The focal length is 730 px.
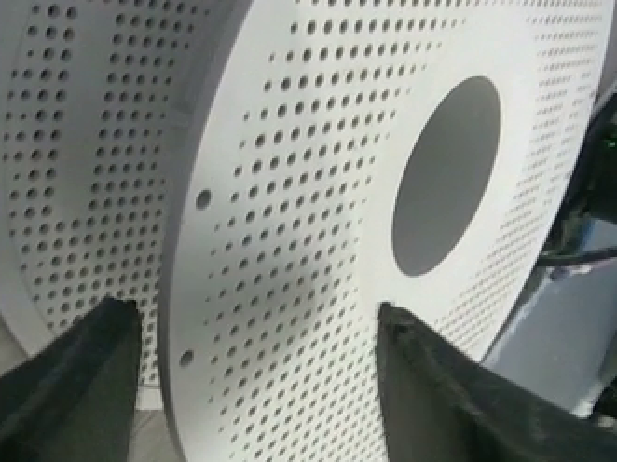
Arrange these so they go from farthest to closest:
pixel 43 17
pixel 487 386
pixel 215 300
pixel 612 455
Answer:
pixel 43 17 → pixel 215 300 → pixel 487 386 → pixel 612 455

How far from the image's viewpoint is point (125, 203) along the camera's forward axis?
190 millimetres

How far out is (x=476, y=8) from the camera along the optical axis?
0.538ft

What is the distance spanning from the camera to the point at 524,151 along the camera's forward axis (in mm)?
225

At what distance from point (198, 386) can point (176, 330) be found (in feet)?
0.052

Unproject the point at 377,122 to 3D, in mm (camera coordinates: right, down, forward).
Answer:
(14, -22, 148)

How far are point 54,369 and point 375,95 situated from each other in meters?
0.080

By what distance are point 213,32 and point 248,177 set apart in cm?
8.7

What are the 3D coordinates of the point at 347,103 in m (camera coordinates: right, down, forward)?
(0.007, -0.024, 0.137)

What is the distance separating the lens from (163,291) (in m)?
0.117

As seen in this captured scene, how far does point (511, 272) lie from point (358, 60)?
14.6cm

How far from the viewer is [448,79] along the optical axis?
0.550ft

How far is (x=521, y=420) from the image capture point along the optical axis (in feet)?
0.280

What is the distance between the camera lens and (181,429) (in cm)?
13.2

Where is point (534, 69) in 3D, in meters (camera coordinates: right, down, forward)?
(0.062, -0.045, 0.206)

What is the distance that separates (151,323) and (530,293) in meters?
0.380

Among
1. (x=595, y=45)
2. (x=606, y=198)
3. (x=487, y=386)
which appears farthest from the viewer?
(x=606, y=198)

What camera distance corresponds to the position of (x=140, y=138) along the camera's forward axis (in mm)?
187

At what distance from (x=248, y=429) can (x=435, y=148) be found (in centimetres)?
9.2

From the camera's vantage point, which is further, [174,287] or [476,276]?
[476,276]

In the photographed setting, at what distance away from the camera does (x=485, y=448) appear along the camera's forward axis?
7.7 centimetres

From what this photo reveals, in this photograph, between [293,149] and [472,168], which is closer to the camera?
[293,149]

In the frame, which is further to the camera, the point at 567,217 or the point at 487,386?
the point at 567,217
